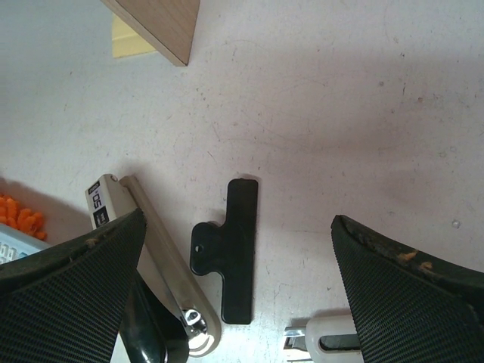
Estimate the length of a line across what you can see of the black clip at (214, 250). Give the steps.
True size: about 4.5 cm
Opposite edges: (191, 249), (255, 252)
Size in pixels = sqrt((255 - 191)^2 + (252 - 249)^2) = 64 px
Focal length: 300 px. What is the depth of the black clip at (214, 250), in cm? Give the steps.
Distance from the camera = focal length * true size / size in pixels = 300 * 4.5 / 64 = 21.1 cm
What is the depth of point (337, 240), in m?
0.125
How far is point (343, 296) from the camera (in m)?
0.190
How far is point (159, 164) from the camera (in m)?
0.251
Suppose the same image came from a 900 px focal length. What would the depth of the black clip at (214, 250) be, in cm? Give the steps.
Distance from the camera = focal length * true size / size in pixels = 900 * 4.5 / 64 = 63.3 cm
